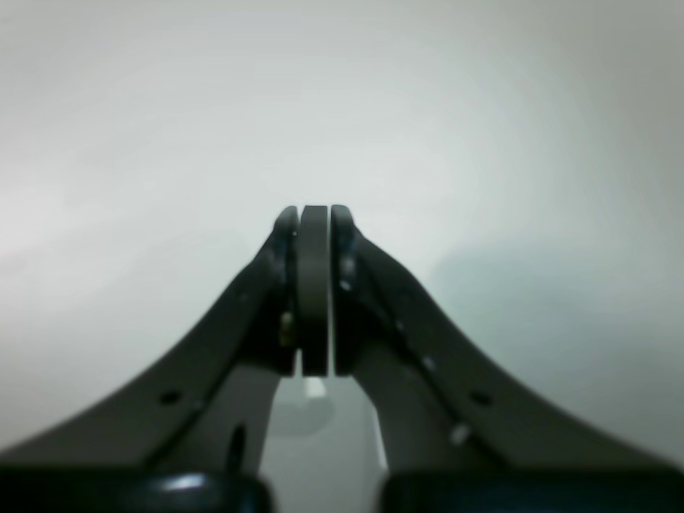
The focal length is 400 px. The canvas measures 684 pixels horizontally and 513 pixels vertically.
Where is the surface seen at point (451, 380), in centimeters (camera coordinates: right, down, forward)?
(1.7, 1.9, 6.0)

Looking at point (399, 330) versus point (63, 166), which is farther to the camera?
point (63, 166)

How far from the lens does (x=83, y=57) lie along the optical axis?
154 millimetres

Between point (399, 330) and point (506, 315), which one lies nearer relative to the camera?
point (399, 330)

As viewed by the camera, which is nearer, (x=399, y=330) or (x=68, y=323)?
(x=399, y=330)

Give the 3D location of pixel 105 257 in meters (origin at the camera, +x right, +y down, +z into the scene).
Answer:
(-0.092, 0.000, 0.156)

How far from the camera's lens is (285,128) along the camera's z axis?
15.4 cm

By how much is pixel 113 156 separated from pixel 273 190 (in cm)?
6.3

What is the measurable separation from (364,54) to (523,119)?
0.215ft

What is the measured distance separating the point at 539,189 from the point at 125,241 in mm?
161

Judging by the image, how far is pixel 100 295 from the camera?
0.514ft

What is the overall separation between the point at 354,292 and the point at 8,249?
150 mm

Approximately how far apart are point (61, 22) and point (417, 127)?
0.468ft

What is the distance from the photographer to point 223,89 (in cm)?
15.4

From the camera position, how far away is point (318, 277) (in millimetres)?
92

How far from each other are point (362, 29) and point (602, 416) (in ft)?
0.58

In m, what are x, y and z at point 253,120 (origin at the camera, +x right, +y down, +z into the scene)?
(-0.034, -0.052, 0.154)

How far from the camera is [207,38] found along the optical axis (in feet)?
0.50

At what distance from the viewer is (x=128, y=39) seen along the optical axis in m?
0.15

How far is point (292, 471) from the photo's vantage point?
0.512 feet

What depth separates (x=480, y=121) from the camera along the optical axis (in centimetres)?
15.1
